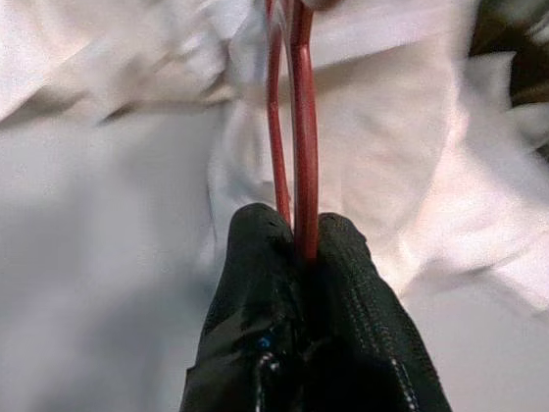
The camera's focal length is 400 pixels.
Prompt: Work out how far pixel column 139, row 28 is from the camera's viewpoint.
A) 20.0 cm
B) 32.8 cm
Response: A

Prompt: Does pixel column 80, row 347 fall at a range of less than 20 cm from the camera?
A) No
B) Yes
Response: B

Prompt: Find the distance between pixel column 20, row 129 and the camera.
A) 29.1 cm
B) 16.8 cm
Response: B

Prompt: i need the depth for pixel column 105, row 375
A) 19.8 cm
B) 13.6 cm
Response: B

